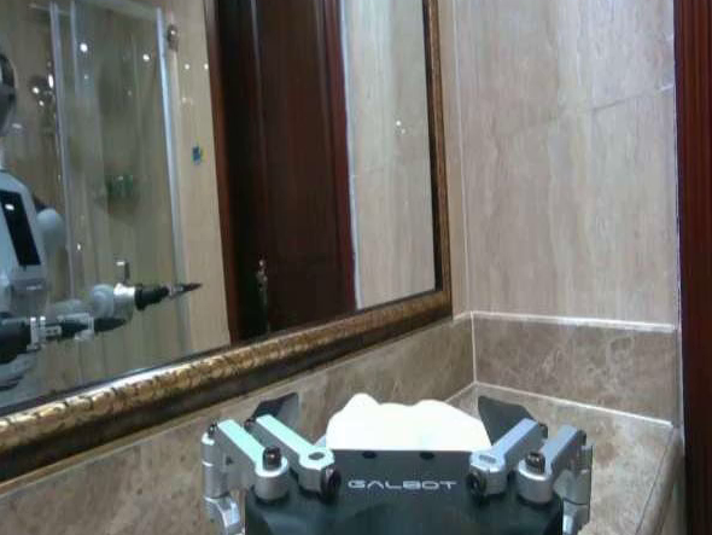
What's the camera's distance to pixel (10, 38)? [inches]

About 68.1 inches.

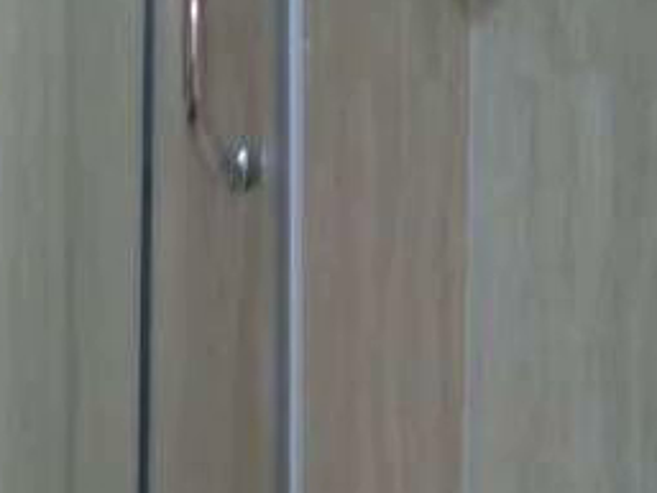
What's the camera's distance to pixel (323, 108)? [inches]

About 44.3 inches.

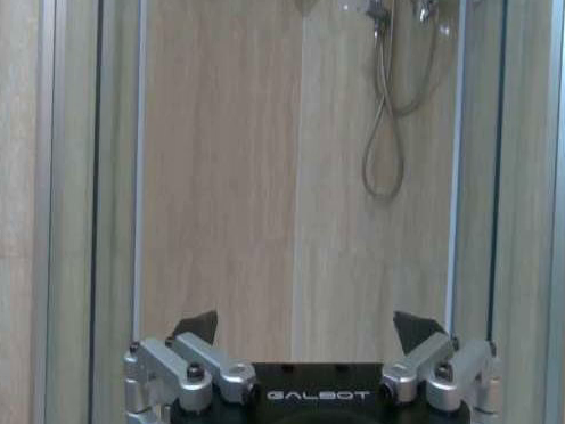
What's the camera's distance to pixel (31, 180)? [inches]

About 34.8 inches.

